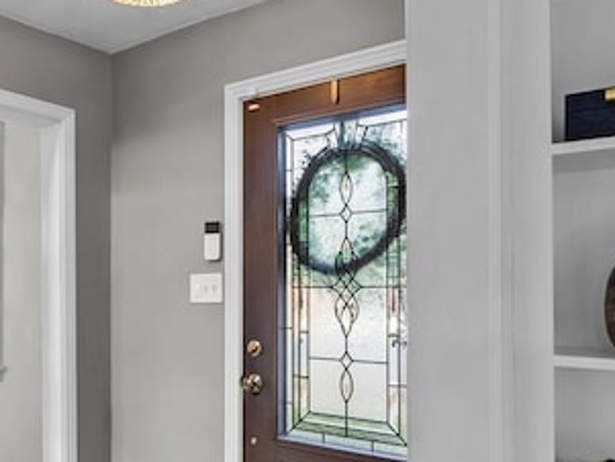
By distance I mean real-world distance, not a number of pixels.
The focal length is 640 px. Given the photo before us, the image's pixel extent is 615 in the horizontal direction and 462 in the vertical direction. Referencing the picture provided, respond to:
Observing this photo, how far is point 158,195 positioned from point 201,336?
68 cm

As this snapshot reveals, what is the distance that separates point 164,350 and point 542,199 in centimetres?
188

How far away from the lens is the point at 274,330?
8.21ft

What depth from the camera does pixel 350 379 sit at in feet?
7.75

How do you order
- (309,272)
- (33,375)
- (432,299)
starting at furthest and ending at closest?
(33,375) → (309,272) → (432,299)

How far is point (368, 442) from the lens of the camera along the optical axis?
7.56 ft

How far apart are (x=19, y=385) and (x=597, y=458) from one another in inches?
117

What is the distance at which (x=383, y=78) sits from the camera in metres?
2.36

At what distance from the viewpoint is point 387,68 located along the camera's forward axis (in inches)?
92.6

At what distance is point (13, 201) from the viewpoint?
11.4 ft

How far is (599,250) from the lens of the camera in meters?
1.52

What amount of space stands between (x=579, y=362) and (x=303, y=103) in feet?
4.93

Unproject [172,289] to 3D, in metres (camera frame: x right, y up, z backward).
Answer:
(-0.61, -0.26, -2.78)

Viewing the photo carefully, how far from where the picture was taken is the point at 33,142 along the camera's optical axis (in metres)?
3.38

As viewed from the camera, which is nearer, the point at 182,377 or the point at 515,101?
the point at 515,101

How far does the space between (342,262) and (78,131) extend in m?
1.39

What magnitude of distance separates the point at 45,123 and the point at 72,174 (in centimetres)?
25

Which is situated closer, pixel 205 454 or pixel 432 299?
pixel 432 299

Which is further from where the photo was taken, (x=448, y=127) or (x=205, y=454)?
(x=205, y=454)

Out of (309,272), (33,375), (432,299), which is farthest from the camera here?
(33,375)

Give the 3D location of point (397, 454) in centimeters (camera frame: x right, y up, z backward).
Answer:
(30, -78, -223)

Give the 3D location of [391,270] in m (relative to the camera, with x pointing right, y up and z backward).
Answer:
(0.28, -0.14, -2.30)

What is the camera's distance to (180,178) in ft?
9.16
